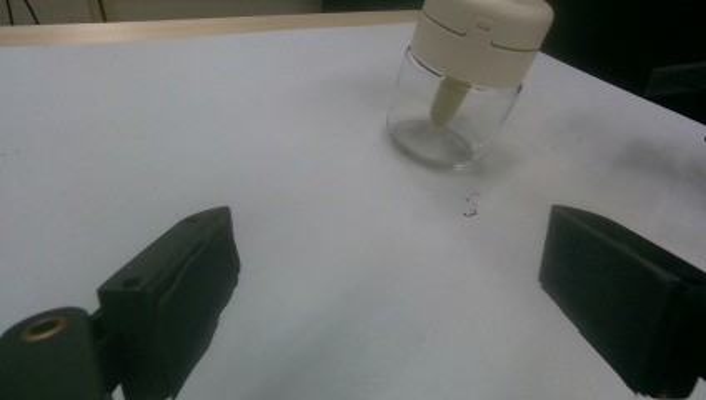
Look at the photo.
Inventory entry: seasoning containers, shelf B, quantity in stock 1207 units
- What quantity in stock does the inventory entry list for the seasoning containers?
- The entry lists 1207 units in stock.
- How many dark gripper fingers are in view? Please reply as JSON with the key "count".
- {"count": 2}
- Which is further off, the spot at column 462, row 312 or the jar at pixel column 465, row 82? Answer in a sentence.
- Of the pair the spot at column 462, row 312 and the jar at pixel column 465, row 82, the one farther out is the jar at pixel column 465, row 82.
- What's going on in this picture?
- A clear container with a cream-colored lid stands on a white tabletop, with two dark gripper fingers reaching in from the lower corners.
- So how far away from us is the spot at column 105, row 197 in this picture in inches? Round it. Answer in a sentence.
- The spot at column 105, row 197 lies at roughly 8 inches from the camera.
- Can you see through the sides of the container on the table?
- Yes, they're clear.
